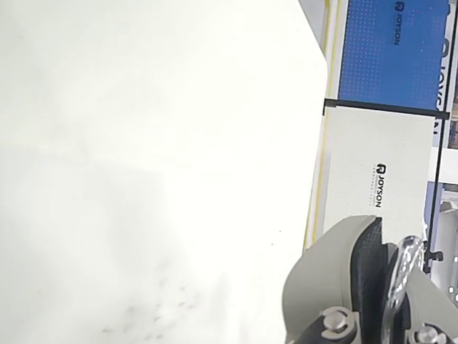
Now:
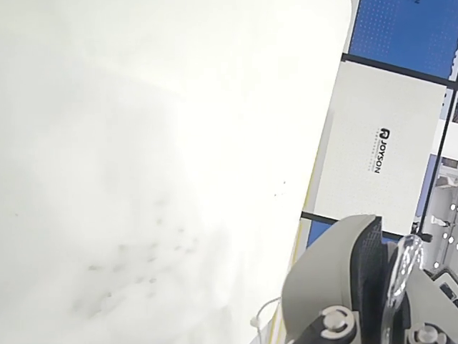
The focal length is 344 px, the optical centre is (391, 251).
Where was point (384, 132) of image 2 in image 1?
[380, 167]
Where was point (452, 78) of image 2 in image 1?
[440, 108]
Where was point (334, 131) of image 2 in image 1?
[332, 172]
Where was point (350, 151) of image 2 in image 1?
[350, 190]
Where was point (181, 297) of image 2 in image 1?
out of view
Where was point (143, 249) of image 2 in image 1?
[148, 310]
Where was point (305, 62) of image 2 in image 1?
[286, 121]
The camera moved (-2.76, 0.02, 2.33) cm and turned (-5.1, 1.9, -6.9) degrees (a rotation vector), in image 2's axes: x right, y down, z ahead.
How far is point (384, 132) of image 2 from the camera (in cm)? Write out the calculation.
In image 1: (380, 167)
Lens distortion: small
Corrected for the turn = (380, 167) rotated by (5.1, -1.9, 6.9) degrees = (380, 132)
Disparity in x = 380 - 384 = -4 px, too small to triangulate
Depth ~ 301.2 cm
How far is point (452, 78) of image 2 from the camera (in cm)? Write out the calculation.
In image 1: (440, 108)
Lens distortion: small
Corrected for the turn = (440, 108) rotated by (5.1, -1.9, 6.9) degrees = (450, 78)
Disparity in x = 450 - 452 = -2 px, too small to triangulate
Depth ~ 286.0 cm
